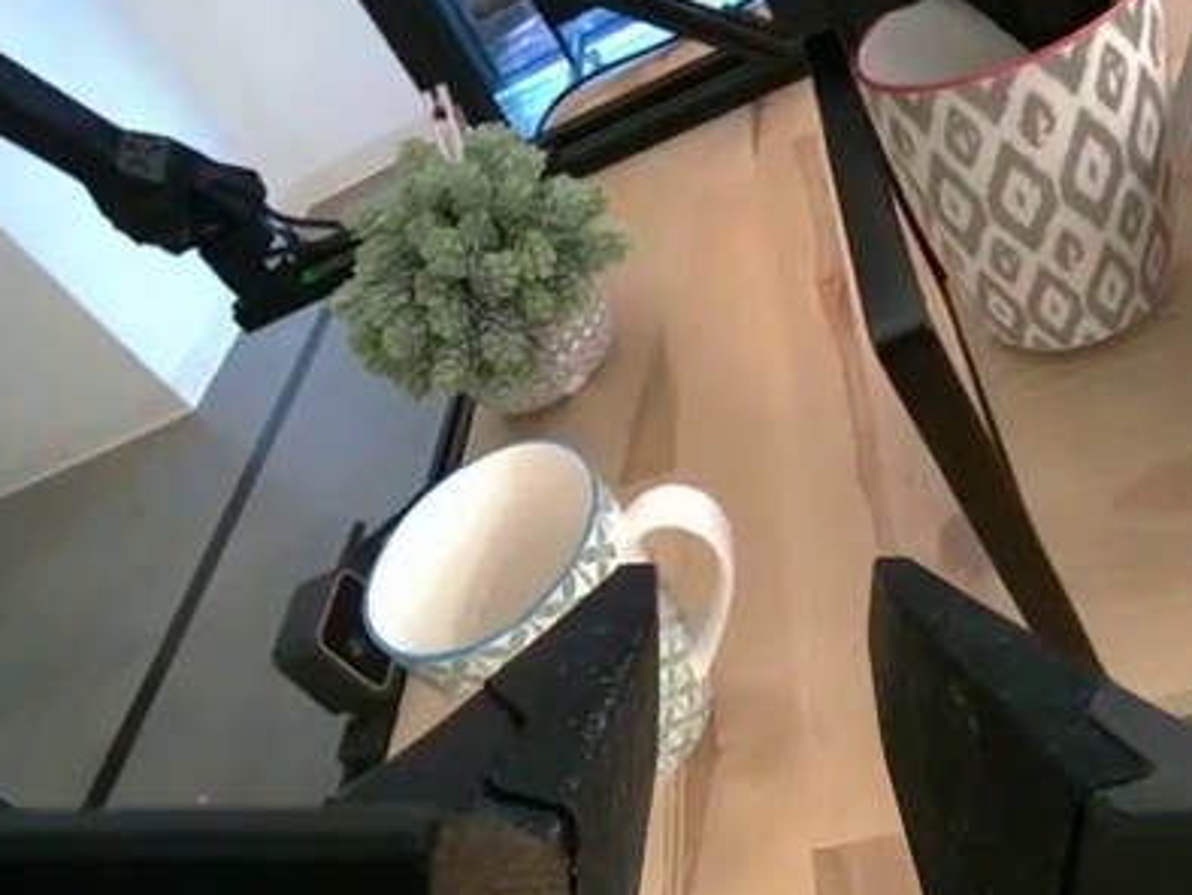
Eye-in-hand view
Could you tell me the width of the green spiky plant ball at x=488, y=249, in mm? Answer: Around 104 millimeters across.
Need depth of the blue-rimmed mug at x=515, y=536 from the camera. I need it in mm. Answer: The depth is 339 millimeters.
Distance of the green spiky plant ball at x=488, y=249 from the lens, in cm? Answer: Approximately 45.7 centimeters.
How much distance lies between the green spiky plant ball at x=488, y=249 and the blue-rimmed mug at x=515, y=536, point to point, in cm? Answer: roughly 17.2 centimeters
